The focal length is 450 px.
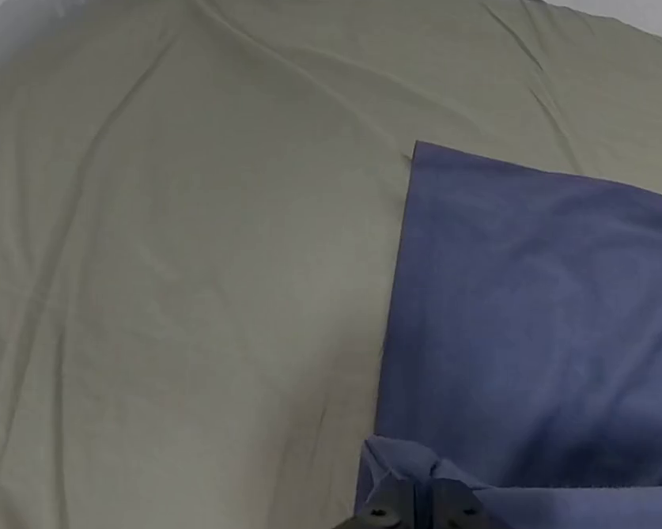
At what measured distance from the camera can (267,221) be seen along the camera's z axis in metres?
0.302

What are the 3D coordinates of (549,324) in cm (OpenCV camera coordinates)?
(12.5, 3.5, 23.7)

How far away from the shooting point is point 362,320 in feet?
0.817

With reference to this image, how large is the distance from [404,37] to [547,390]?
469mm

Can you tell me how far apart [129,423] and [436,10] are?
66.7 centimetres

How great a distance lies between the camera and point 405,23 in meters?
0.557

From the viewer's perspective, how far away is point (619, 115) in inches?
15.92

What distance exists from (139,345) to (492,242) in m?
0.226

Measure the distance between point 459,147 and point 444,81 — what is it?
0.423 feet

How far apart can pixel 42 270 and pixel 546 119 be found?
449 millimetres

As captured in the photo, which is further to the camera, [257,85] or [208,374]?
[257,85]

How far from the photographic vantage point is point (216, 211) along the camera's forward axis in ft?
1.023

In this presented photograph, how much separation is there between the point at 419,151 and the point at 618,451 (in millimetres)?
249

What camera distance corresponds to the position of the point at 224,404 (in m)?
0.222

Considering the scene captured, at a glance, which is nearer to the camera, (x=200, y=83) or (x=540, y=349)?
(x=540, y=349)

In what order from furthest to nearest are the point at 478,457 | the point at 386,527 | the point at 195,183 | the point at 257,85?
1. the point at 257,85
2. the point at 195,183
3. the point at 478,457
4. the point at 386,527

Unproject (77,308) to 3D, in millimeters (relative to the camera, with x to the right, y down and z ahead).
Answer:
(-165, 26, 266)

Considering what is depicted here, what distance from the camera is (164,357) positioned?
242mm

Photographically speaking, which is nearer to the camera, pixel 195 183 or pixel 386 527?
pixel 386 527

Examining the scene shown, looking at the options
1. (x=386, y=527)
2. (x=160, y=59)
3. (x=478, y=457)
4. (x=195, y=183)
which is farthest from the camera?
(x=160, y=59)

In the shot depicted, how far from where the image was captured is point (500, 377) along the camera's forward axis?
8.60 inches

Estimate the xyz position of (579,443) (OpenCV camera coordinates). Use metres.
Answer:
(0.123, 0.091, 0.191)

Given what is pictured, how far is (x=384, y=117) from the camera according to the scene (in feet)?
1.242
